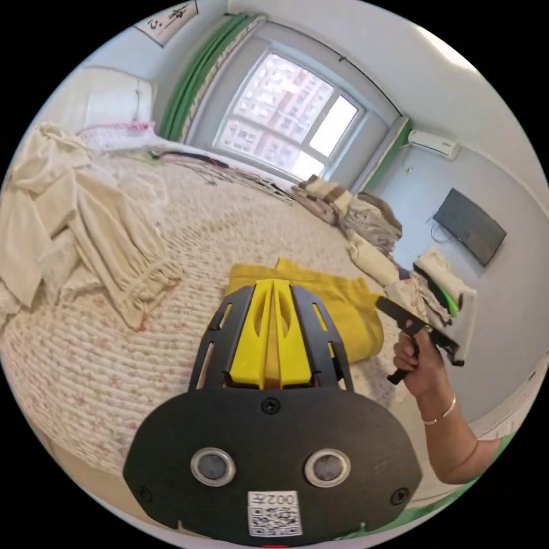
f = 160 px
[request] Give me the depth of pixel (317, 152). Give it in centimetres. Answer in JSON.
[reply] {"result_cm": 214.5}
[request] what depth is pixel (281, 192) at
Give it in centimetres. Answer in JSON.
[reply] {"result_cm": 90.0}
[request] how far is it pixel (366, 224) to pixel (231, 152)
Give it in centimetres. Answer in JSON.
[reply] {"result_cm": 207.6}
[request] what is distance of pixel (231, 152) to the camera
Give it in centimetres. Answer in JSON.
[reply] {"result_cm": 176.8}
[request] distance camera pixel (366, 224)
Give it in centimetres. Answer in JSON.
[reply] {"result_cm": 80.5}
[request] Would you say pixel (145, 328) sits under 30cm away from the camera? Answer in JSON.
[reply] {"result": true}
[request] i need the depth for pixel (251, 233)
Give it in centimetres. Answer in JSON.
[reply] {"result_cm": 43.9}
